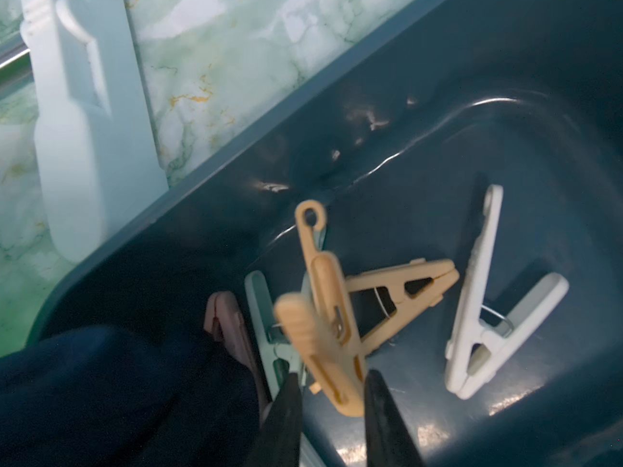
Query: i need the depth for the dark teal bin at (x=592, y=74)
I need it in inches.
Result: Roughly 4.2 inches.
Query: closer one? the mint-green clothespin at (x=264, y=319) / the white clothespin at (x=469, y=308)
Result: The white clothespin.
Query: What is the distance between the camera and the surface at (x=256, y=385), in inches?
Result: Roughly 5.6 inches.
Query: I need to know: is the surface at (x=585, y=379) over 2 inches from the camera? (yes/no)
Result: Yes.
